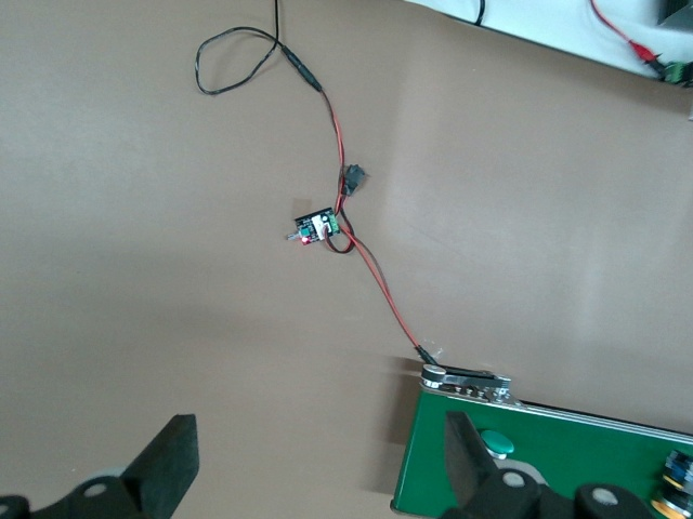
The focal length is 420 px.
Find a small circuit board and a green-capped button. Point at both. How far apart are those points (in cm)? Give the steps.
Small circuit board: at (316, 226), depth ≈ 52.3 cm
Green-capped button: at (499, 446), depth ≈ 49.1 cm
Offset across the image ≈ 34.0 cm
Depth offset = 52.3 - 49.1 = 3.2 cm
Total distance = sqrt(offset across the image^2 + depth offset^2) = sqrt(34.0^2 + 3.2^2) = 34.2 cm
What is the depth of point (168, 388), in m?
0.53
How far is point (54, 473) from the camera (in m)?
0.53
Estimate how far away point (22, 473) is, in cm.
52.7
